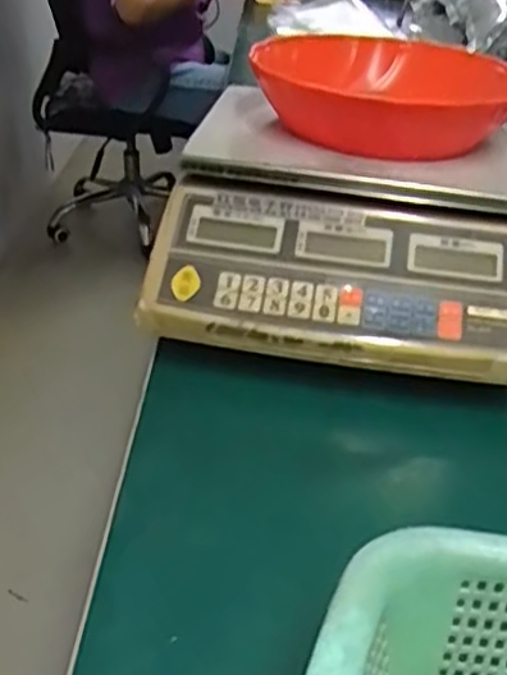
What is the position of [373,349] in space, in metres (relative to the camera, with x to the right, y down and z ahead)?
(0.075, 0.008, 0.481)

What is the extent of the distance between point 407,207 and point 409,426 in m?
0.152

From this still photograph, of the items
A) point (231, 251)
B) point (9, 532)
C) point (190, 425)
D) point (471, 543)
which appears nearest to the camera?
point (471, 543)

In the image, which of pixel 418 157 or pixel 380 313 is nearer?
pixel 380 313

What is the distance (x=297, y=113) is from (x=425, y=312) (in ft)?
0.585

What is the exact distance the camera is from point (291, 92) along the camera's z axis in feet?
1.760

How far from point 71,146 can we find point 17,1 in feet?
2.127

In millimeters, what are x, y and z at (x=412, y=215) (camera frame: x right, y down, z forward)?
(109, -84, 529)

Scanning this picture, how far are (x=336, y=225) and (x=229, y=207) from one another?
7.4cm

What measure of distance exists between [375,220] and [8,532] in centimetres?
117.0

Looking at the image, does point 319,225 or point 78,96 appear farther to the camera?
point 78,96

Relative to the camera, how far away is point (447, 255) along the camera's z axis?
51.1 cm

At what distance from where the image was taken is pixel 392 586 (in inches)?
10.54

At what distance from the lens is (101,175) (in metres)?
2.268

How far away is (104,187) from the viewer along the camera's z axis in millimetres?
2342

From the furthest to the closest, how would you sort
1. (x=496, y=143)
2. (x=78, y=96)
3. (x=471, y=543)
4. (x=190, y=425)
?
(x=78, y=96) > (x=496, y=143) > (x=190, y=425) > (x=471, y=543)

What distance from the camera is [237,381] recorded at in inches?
19.06

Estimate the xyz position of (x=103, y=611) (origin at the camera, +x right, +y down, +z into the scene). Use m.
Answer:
(-0.069, 0.125, 0.344)

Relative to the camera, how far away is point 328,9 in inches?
55.23

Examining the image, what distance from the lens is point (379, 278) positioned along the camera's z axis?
0.502 meters

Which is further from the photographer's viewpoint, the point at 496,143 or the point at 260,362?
the point at 496,143

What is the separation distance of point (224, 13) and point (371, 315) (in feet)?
6.374

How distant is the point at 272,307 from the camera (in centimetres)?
49.1
